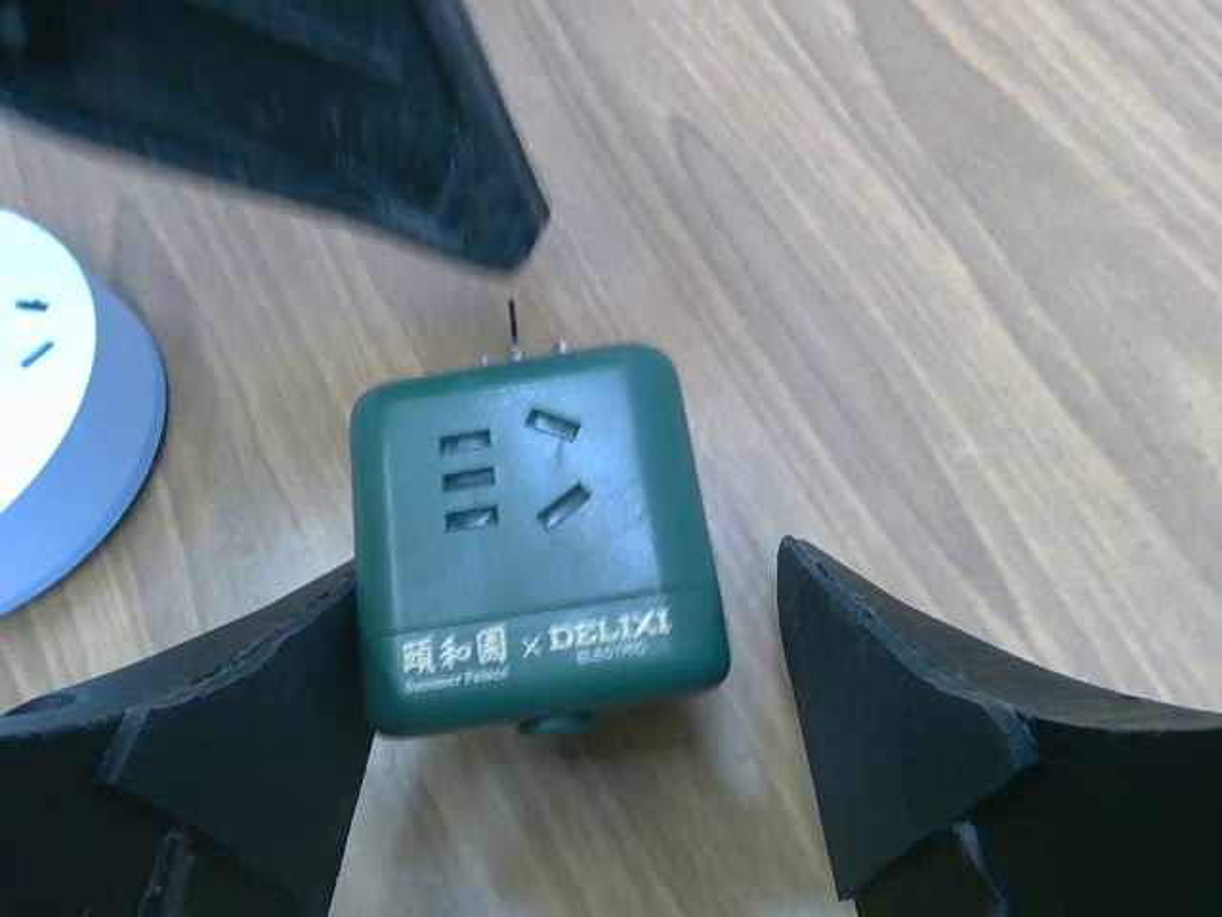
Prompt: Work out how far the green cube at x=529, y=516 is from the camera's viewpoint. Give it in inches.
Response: 5in.

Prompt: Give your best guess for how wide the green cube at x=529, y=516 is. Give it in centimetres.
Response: 5cm.

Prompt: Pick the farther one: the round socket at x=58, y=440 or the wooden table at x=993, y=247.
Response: The wooden table.

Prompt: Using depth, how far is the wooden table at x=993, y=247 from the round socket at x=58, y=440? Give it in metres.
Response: 0.22m.

